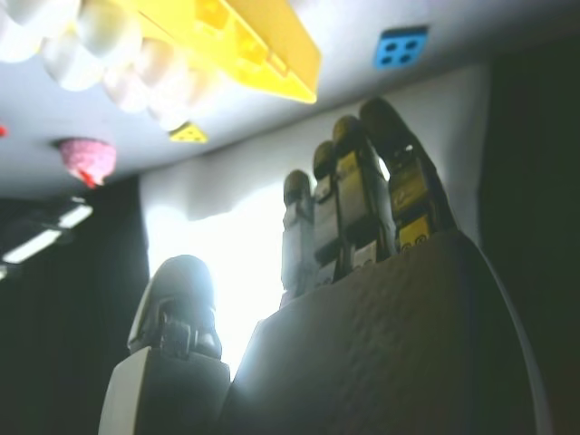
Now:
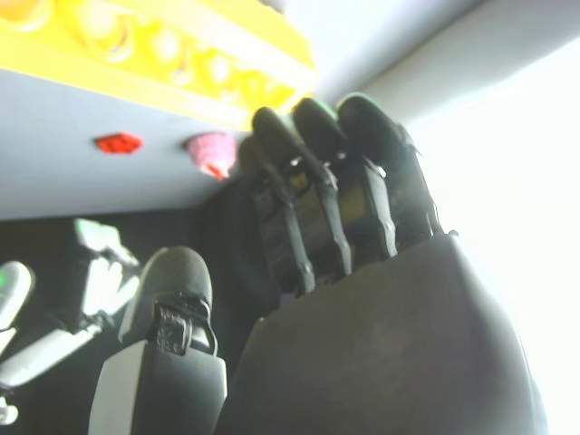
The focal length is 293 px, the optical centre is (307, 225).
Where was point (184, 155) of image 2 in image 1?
[54, 153]
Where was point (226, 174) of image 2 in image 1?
[99, 181]
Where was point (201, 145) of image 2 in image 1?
[77, 149]
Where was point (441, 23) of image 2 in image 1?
[313, 111]
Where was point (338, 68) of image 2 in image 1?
[229, 119]
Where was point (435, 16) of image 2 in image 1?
[308, 106]
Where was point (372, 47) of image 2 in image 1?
[259, 113]
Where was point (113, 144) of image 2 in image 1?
out of view
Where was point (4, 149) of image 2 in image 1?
out of view
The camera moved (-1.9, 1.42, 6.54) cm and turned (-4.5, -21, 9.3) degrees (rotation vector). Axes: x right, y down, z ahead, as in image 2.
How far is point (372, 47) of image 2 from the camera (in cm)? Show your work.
Match in image 1: (259, 113)
Lens distortion: small
With the camera's turn undone = (259, 113) rotated by (4.5, 21, -9.3) degrees = (347, 87)
Parallax in y = 87 - 47 = 40 px
Pixels from centre = 87 - 225 = -138 px
Depth = (focal length * move down - pixels from centre * move ahead) / parallax = (293 * 1.42 - (-138) * 6.54) / 40 = (416.06 - (-902.52)) / 40 = 1318.58 / 40 = 33.0 cm
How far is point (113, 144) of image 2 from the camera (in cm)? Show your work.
Match in image 1: out of view, so can't triangulate
Depth ~ 37.1 cm
